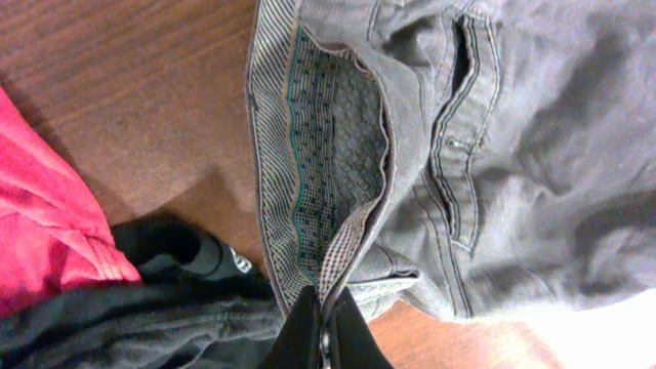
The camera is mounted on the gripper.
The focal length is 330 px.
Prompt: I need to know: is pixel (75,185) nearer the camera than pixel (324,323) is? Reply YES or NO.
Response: NO.

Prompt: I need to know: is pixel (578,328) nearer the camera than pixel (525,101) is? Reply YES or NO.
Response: NO.

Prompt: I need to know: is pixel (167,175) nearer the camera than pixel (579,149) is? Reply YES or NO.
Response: YES.

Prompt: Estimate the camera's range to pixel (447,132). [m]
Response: 0.195

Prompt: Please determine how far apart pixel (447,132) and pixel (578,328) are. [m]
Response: 0.256

